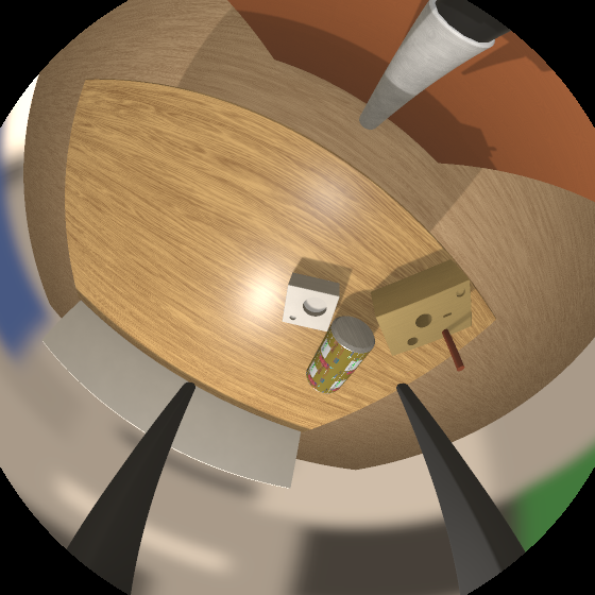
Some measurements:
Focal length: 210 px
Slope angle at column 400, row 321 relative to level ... 0°
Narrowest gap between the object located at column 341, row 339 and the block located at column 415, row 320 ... 1.6cm
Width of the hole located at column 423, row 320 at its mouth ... 2.2cm
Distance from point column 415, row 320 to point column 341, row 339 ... 9.5cm
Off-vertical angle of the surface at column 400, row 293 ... 0°
